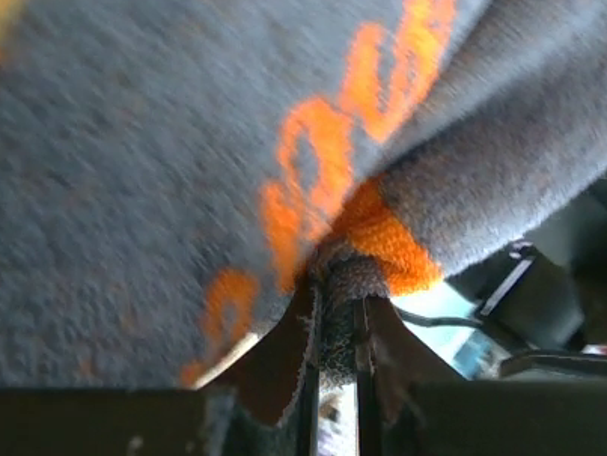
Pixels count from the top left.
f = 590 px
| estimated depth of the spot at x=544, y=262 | 45.2 cm |
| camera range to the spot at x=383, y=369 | 8.1 cm |
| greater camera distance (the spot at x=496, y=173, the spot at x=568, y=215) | the spot at x=568, y=215 |
